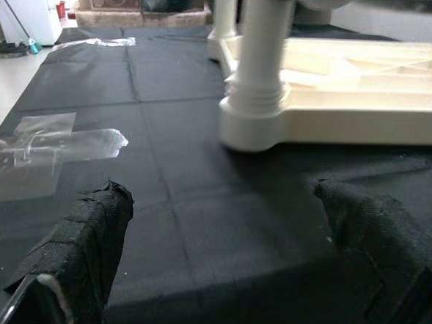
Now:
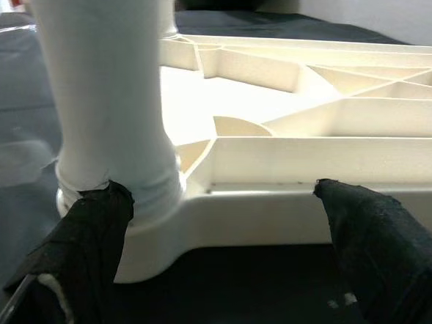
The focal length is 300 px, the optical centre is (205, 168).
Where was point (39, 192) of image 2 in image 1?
[120, 164]
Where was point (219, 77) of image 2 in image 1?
hidden
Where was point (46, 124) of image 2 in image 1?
[117, 118]
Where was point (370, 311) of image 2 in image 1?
on the gripper
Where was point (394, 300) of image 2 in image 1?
on the gripper
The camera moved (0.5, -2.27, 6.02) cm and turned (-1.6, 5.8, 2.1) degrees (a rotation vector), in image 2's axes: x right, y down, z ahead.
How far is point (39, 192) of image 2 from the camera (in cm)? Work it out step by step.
In image 1: (120, 164)
Lens distortion: small
Without the rotation = (120, 164) rotated by (1.6, -5.8, -2.1) degrees = (86, 159)
Disparity in x = 86 - 39 = 47 px
Pixels from centre = 86 - 205 = -119 px
Depth = (focal length × move right - pixels from centre × move ahead) / disparity = (300 × 0.5 - (-119) × 6.02) / 47 = (150 - (-716.38)) / 47 = 866.38 / 47 = 18.4 cm
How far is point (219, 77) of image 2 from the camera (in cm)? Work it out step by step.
In image 1: hidden, so can't triangulate
Depth by eye ≈ 30.2 cm
